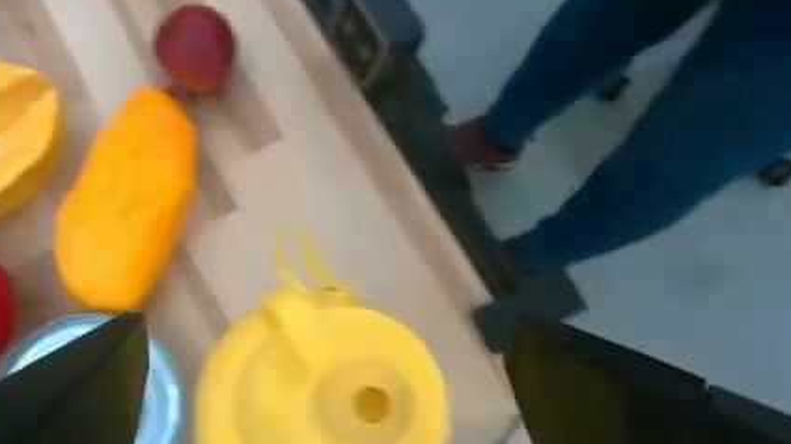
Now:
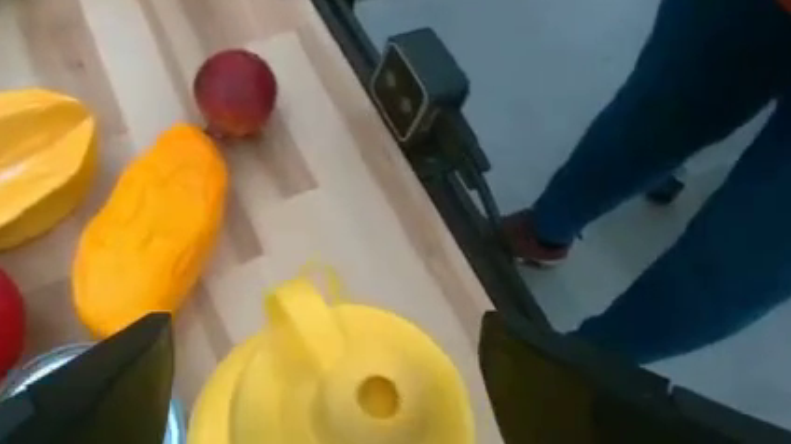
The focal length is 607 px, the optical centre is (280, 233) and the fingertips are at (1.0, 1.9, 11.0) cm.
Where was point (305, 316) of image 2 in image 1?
[295, 322]
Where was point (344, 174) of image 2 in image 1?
[308, 123]
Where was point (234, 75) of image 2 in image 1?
[193, 35]
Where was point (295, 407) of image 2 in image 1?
[294, 408]
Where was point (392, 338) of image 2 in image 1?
[380, 343]
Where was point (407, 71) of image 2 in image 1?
[365, 20]
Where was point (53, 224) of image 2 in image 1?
[29, 197]
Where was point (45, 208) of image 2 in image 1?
[20, 185]
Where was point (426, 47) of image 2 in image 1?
out of view
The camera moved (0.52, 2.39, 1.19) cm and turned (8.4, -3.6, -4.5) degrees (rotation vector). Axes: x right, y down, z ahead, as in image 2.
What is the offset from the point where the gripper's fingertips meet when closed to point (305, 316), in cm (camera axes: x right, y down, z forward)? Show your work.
Match in image 1: (295, 322)
Lens distortion: small
Without the rotation = (295, 322) rotated by (-8.4, 3.6, 4.5) degrees = (324, 418)
Parallax in y = 418 - 316 = 102 px
Pixels from centre = 418 - 233 = 185 px
Depth = (focal length * move down - pixels from centre * move ahead) / parallax = (607 * 2.39 - 185 * 1.19) / 102 = (1450.73 - 220.15) / 102 = 1230.58 / 102 = 12.1 cm
Right of the camera = (x - centre x) * depth / focal length = (305 - 280) * 12.1 / 607 = 0.5 cm
Down from the camera = (y - centre y) * depth / focal length = (316 - 233) * 12.1 / 607 = 1.7 cm
Offset = (right, down, depth) - fingertips = (0.5, 1.7, 12.1) - (1.0, 1.9, 11.0) = (-0.5, -0.2, 1.1) cm
Is that point where the fingertips would close? maybe
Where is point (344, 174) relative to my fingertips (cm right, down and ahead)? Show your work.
Match in image 1: (308, 123)
Lens distortion: small
Without the rotation = (308, 123) rotated by (-8.4, 3.6, 4.5) degrees = (351, 217)
Parallax in y = 217 - 174 = 43 px
Pixels from centre = 217 - 233 = -16 px
Depth = (focal length * move down - pixels from centre * move ahead) / parallax = (607 * 2.39 - (-16) * 1.19) / 43 = (1450.73 - (-19.04)) / 43 = 1469.77 / 43 = 34.2 cm
Right of the camera = (x - centre x) * depth / focal length = (344 - 280) * 34.2 / 607 = 3.6 cm
Down from the camera = (y - centre y) * depth / focal length = (174 - 233) * 34.2 / 607 = -3.3 cm
Offset = (right, down, depth) - fingertips = (3.6, -3.3, 34.2) - (1.0, 1.9, 11.0) = (2.6, -5.2, 23.2) cm
Is that point where the fingertips would close? no
